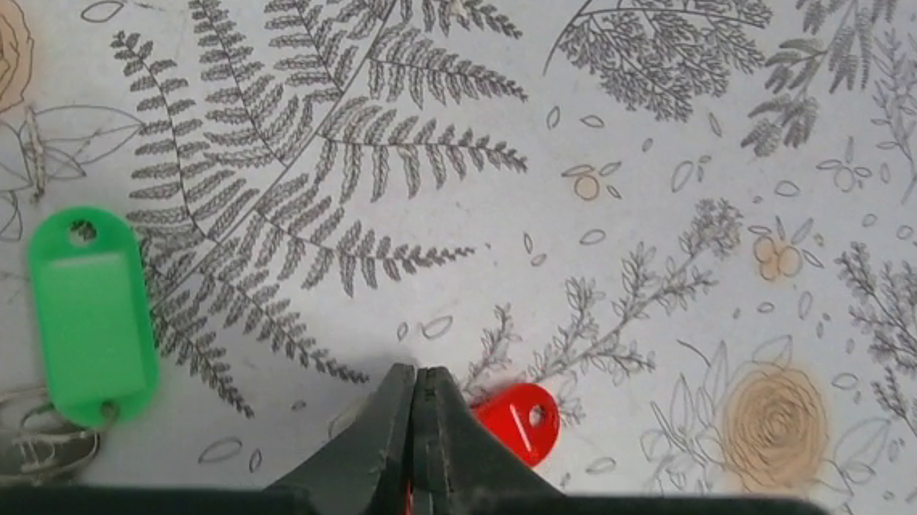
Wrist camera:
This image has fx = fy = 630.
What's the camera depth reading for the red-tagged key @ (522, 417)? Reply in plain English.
Around 6.2 inches.
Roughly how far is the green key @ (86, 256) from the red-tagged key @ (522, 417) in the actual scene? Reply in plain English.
They're about 4.3 inches apart.
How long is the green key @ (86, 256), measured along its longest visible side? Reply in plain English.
I'd say 1.9 inches.
